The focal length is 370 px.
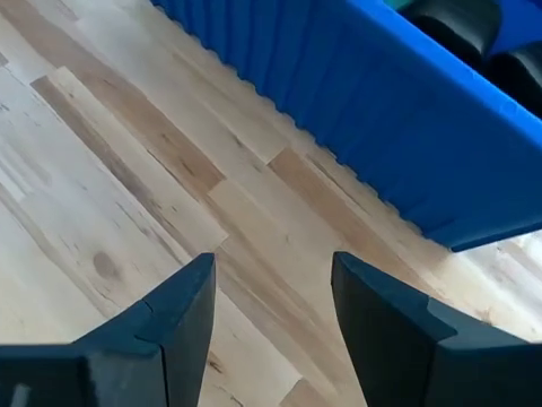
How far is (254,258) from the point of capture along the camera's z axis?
1.233 ft

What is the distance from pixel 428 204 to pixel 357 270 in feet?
1.052

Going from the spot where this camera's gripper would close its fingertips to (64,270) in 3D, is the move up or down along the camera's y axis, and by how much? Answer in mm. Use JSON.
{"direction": "down", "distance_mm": 45}

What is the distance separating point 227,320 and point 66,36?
1.286 ft

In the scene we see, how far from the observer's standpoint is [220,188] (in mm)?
398

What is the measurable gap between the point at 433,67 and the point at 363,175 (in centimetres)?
19.1

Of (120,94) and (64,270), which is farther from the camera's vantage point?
(120,94)

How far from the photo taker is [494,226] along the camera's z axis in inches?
13.19

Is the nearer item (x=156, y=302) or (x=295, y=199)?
(x=156, y=302)

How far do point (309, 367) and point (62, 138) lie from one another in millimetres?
349

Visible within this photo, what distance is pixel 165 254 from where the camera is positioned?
357mm

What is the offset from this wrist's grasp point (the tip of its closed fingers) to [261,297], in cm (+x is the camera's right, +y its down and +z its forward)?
(-1.2, 7.4, 25.2)

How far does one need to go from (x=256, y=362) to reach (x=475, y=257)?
0.904 feet

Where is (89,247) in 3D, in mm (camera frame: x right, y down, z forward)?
(-178, 43, 344)

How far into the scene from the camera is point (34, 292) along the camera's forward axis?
0.319 metres

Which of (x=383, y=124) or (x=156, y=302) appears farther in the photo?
(x=383, y=124)

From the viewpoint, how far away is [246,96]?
0.451 metres

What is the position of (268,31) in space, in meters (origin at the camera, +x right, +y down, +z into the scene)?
(-0.003, -0.167, 0.356)

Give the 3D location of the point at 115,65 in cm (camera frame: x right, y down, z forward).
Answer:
(-18.9, -16.9, 43.1)

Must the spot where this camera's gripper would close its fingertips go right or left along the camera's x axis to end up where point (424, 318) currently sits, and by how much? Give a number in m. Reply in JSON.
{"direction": "right", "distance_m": 0.025}

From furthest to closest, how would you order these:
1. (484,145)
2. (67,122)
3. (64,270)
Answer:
(67,122) → (64,270) → (484,145)

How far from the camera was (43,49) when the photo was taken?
419 millimetres

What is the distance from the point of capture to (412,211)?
41.1 cm

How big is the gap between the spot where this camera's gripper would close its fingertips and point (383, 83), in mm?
237

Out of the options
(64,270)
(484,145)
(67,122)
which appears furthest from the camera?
(67,122)

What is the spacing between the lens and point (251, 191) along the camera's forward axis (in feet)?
1.325
